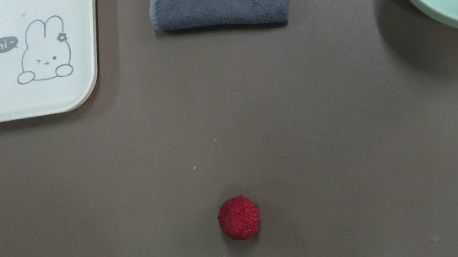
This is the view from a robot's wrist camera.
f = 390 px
### If the picture stays fixed, which way must the frame move to put the plate located at [43, 31] in the centre, left or right?
left

### If the wrist turned the camera toward the plate located at [43, 31], would it be turning right or left?
left

